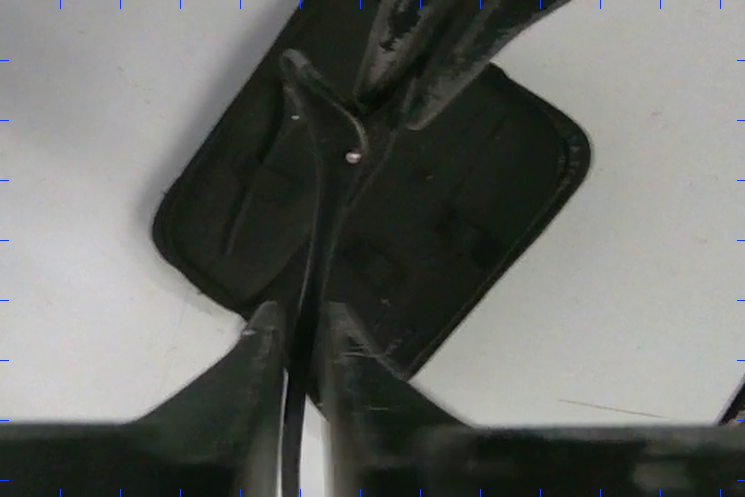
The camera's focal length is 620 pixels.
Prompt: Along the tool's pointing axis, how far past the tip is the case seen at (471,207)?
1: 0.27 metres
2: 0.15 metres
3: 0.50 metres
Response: 2

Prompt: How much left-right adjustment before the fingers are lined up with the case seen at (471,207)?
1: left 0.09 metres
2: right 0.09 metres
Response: 2

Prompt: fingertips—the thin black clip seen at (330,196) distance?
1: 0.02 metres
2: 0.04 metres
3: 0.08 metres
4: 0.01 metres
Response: 2

